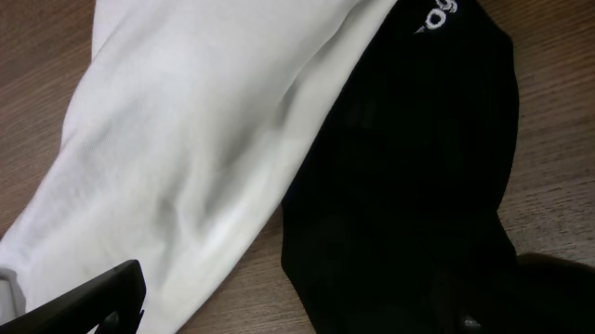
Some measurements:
- Lining up with the white garment near (218, 73) — what's the left/right and up/down move for the gripper? Roughly is fine.
- left by 43mm, up by 48mm
- Along the approach vector, what's the offset from the TCP to the black garment near (391, 200)? Roughly is fine.
- 74mm
- Is the black garment near (391, 200) to the gripper's left or to its right?
- right
- How far ahead along the tool axis is the white garment near (218, 73) from the TCP? Roughly is fine.
- 102mm
